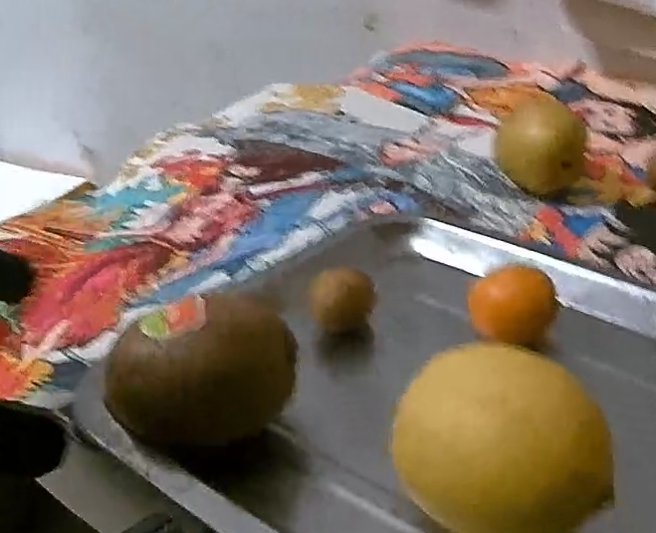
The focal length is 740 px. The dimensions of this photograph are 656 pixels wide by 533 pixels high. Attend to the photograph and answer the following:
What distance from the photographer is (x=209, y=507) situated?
0.205m

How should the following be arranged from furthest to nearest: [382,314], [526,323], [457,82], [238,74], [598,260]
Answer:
1. [238,74]
2. [457,82]
3. [598,260]
4. [382,314]
5. [526,323]

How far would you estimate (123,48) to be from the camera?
0.951 m

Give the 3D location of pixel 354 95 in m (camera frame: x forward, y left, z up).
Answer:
(0.548, -0.018, 0.128)

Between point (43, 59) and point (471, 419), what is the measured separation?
1.086m

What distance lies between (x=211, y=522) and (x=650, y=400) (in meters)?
0.163

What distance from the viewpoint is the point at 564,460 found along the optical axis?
173 millimetres

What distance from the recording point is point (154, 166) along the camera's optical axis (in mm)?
458

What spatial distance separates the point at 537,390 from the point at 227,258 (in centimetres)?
22.3

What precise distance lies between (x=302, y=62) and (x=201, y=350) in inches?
23.89

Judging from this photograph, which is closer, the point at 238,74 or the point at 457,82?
the point at 457,82

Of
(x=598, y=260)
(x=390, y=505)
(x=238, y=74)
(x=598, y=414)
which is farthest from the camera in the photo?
(x=238, y=74)

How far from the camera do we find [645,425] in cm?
24.2

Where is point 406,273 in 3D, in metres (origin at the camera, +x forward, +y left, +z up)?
(0.345, -0.036, -0.003)

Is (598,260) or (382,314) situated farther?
(598,260)

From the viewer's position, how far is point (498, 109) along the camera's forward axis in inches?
21.60

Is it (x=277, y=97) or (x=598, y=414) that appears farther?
(x=277, y=97)

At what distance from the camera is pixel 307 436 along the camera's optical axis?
0.834 ft

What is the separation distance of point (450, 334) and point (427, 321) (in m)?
0.013

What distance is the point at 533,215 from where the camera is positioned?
1.288ft

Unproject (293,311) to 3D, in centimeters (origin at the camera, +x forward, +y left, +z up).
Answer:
(32.3, 1.5, -1.9)

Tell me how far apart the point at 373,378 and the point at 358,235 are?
98 millimetres

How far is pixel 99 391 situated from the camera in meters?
0.260
